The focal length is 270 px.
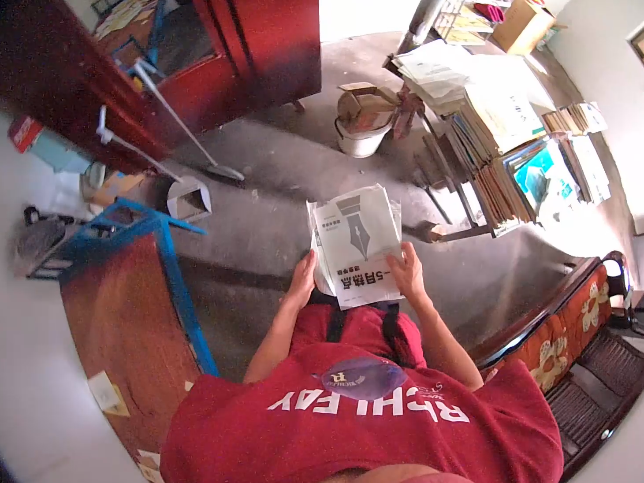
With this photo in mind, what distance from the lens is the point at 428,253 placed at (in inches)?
55.63

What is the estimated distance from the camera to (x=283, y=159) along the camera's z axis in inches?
57.25

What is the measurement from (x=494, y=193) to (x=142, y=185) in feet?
5.87

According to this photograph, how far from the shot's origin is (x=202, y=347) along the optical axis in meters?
0.98

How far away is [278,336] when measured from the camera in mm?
497

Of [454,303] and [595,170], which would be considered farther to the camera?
[454,303]

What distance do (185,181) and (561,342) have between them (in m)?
2.14

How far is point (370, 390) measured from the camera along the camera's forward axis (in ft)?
0.94

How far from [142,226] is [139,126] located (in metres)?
0.49

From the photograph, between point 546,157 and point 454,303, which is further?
point 454,303

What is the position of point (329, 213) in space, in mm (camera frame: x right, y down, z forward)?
(17, -66, 642)

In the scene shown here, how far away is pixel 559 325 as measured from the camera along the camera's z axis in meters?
0.91

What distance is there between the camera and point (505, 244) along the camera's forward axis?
1344 millimetres

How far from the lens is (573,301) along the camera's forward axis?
95.9cm

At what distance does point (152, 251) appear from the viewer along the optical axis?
0.93 m

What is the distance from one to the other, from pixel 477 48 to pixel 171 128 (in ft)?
6.99

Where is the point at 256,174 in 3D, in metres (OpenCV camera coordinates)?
(-0.361, -0.366, 1.423)

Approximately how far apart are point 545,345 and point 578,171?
2.746 ft

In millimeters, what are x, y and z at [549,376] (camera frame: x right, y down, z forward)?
(1124, 698, 865)

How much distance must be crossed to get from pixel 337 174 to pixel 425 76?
31.62 inches
